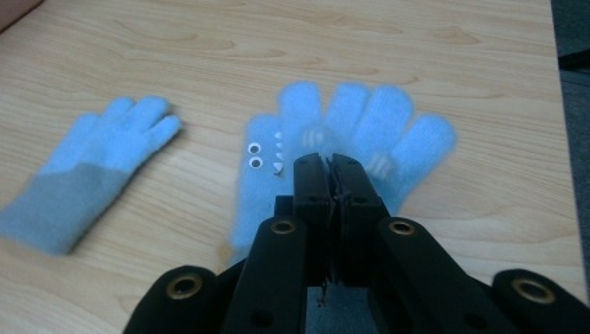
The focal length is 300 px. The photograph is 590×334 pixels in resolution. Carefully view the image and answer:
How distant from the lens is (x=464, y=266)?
17.2 centimetres

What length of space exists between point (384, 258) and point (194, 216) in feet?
0.507

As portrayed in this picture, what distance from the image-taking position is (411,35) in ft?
0.900

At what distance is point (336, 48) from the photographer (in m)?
0.271

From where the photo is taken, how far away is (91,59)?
0.282m

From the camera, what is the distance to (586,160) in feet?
2.847

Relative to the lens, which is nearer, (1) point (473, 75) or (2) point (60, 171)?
(2) point (60, 171)

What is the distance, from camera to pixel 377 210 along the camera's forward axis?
79 millimetres

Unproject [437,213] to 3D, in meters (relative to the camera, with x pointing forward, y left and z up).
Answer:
(0.188, -0.090, -0.029)

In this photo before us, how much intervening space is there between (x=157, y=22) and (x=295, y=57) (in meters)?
0.153

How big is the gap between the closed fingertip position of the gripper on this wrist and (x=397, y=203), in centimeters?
9.8

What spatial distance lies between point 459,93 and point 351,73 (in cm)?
8.7

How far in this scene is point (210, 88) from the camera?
0.833 feet

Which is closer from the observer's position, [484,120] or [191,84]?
[484,120]

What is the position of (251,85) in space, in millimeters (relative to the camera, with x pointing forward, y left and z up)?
(253, 36, 69)

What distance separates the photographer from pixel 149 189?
0.208 meters

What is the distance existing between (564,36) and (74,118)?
1546mm

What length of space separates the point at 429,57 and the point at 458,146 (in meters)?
0.092

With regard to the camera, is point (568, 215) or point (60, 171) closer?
point (568, 215)

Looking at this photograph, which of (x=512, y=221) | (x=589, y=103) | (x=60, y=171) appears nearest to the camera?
(x=512, y=221)

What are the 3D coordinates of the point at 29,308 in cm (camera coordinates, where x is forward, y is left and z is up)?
(17.4, 15.3, -8.1)

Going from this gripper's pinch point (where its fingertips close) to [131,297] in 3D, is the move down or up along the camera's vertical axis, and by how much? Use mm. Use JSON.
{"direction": "down", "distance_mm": 67}

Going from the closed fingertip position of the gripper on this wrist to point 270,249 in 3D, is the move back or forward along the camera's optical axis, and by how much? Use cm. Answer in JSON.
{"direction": "back", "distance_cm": 4.6}

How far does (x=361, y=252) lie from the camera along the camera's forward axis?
8.0cm

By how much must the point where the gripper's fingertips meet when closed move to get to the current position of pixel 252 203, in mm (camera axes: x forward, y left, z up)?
(82, 36, -15)

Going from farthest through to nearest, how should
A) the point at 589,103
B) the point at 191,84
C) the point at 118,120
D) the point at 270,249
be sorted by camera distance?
the point at 589,103 → the point at 191,84 → the point at 118,120 → the point at 270,249

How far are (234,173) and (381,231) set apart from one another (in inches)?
6.01
